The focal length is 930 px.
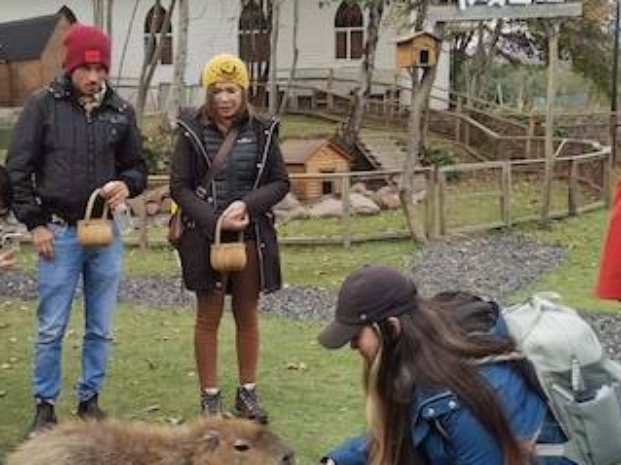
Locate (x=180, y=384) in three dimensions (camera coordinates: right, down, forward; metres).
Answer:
(-0.85, 0.99, 5.96)

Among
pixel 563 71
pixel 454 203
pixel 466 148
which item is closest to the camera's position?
pixel 454 203

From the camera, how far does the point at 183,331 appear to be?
7.50m

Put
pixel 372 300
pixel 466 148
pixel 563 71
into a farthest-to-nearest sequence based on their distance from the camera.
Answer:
1. pixel 563 71
2. pixel 466 148
3. pixel 372 300

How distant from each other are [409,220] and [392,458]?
9.15 metres

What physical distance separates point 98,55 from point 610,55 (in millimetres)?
29047

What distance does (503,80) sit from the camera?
4986cm

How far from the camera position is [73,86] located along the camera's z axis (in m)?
4.52

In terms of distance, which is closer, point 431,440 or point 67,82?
point 431,440

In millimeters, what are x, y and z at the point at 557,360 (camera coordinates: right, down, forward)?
(695, 366, 2727)

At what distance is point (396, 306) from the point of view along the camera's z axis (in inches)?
105

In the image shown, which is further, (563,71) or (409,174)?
(563,71)

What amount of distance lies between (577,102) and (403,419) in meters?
51.4

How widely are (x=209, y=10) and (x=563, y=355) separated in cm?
2746

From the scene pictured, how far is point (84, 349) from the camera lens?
15.7 feet

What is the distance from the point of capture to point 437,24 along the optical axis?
1230 centimetres

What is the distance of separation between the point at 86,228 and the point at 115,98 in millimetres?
739

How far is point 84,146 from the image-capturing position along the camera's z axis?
14.9ft

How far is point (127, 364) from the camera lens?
6449 mm

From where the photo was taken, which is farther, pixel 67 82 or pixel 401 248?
pixel 401 248

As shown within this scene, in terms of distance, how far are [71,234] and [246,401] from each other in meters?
1.35

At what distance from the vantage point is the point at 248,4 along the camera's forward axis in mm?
26119

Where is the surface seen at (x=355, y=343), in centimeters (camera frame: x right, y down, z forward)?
(13, 33, 275)
